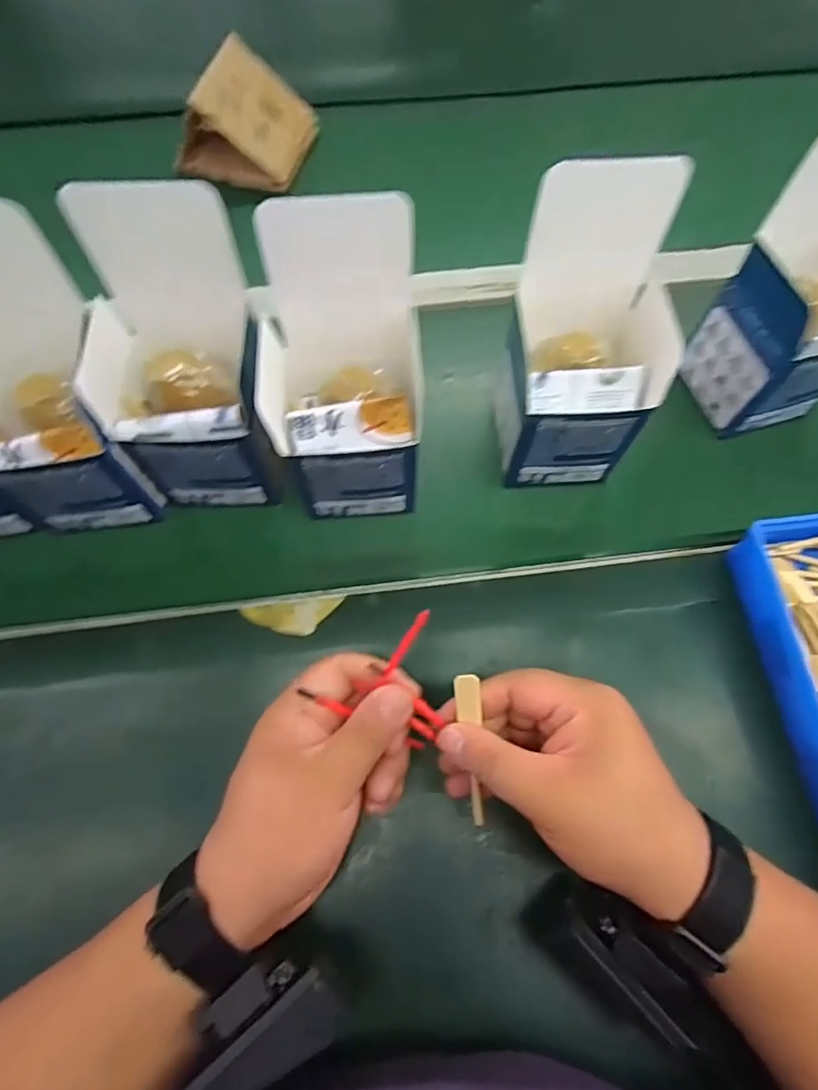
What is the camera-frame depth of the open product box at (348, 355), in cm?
33.1
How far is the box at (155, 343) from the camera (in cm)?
34.0
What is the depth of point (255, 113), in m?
0.476
